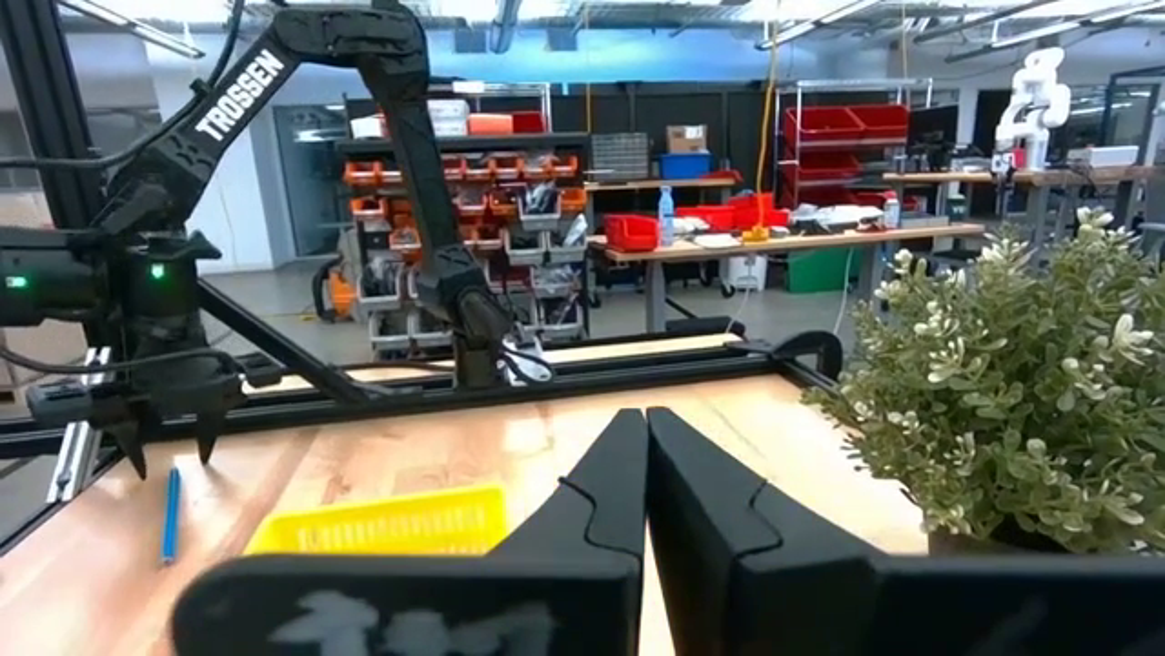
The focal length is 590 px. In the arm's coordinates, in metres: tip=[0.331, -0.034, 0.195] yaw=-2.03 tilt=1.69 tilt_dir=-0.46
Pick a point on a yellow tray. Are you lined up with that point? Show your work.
Yellow tray: pixel (446, 522)
Going straight down, the gripper lands: below the picture
Offset right in the picture ≈ -0.111 m
Offset up in the picture ≈ 0.241 m
Picture right, in the arm's axes = (cos(yaw), sin(yaw)) = (cos(-2.03), sin(-2.03)) = (-0.443, -0.896)
Picture up, in the arm's axes = (-sin(yaw), cos(yaw)) = (0.896, -0.443)
Move = offset right · picture right + offset up · picture up = -0.111 · (-0.443, -0.896) + 0.241 · (0.896, -0.443) = (0.265, -0.007) m
New position = tip + move = (0.331, -0.034) + (0.265, -0.007) = (0.596, -0.041) m
Length of the move = √(0.265² + (-0.007)²) = 0.265 m
Lined up (within 0.02 m)? 0.265 ≥ 0.02, so no
